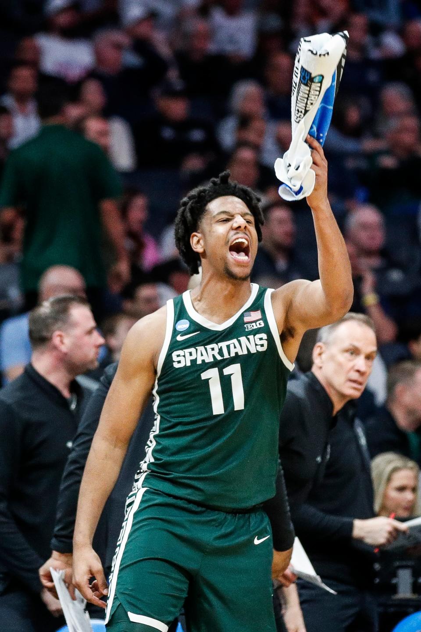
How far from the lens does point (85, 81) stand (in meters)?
17.6

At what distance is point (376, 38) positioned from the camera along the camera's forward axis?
24609 mm

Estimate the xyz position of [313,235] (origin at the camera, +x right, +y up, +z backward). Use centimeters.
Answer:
(93, 73, -1848)

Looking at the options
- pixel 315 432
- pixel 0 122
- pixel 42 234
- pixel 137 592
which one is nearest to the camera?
pixel 137 592

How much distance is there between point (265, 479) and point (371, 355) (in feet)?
9.23

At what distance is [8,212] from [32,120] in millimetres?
4059

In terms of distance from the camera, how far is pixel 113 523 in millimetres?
7656

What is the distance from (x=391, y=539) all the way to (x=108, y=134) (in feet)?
30.1

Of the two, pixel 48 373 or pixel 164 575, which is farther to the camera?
pixel 48 373

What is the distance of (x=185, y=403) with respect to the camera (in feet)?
21.8

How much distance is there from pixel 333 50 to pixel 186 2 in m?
17.1

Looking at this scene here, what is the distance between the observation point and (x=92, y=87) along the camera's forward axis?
58.3ft

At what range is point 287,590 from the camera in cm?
841

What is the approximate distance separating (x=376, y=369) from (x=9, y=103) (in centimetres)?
476

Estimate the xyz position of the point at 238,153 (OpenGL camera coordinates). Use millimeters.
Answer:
(249, 1432, -18156)

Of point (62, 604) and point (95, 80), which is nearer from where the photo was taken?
point (62, 604)

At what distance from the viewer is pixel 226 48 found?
74.0ft

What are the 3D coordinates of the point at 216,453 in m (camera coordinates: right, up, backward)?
(0.02, -0.44, -6.54)

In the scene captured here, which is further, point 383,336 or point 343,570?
point 383,336

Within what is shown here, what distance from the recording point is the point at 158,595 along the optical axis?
6262mm

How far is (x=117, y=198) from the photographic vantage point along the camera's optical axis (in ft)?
49.6

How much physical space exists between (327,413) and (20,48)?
427 inches

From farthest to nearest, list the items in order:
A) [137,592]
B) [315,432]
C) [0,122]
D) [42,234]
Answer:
[0,122] → [42,234] → [315,432] → [137,592]
